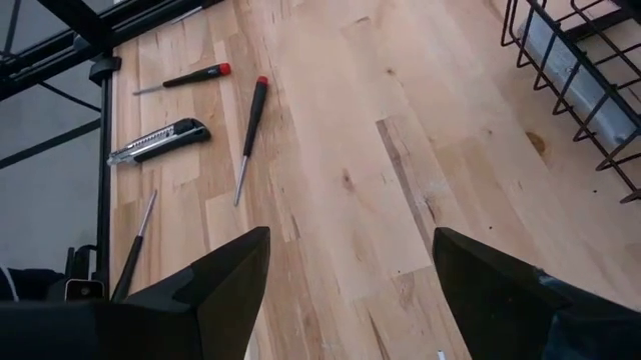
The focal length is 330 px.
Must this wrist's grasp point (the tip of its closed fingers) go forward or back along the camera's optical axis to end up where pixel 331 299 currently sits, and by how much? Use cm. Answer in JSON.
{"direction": "forward", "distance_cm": 20.1}

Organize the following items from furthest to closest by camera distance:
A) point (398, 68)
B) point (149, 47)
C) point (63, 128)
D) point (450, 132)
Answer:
point (63, 128) → point (149, 47) → point (398, 68) → point (450, 132)

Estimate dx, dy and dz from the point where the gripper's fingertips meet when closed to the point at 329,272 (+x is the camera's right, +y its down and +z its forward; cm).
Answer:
(-0.4, 7.1, 21.1)

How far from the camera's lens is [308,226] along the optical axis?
0.34 metres

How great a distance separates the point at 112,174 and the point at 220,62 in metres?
0.22

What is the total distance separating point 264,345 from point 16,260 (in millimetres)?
2013

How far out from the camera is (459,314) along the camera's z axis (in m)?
0.09

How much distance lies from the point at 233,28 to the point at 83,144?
5.863 feet

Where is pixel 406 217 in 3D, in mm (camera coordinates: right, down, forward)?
(83, 35, 319)

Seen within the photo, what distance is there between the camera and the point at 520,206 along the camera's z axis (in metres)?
0.29

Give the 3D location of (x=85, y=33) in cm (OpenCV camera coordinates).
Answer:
(-38.2, -23.9, 51.7)

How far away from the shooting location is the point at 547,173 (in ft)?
0.98

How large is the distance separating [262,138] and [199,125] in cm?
8.6

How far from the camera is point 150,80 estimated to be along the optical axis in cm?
49.4

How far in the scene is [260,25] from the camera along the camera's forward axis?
1.546ft

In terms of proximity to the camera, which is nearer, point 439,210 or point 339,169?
point 439,210

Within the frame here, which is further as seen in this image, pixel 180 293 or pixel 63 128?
pixel 63 128

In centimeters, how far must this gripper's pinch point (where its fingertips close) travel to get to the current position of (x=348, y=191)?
23.6

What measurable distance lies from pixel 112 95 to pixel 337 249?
1.445 feet

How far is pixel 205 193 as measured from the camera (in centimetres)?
39.3

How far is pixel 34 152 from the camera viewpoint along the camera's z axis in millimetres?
1898

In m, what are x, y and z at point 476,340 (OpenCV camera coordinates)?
(0.039, 0.040, 0.082)

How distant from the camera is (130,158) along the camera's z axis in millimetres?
431

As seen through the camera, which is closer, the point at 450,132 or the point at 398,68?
the point at 450,132

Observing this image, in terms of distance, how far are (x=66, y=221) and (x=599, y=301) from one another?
2.08 m

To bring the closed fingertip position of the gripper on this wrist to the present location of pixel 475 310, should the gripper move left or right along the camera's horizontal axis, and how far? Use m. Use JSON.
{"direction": "right", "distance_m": 0.028}

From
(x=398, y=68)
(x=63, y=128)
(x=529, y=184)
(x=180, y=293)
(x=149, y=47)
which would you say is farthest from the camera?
(x=63, y=128)
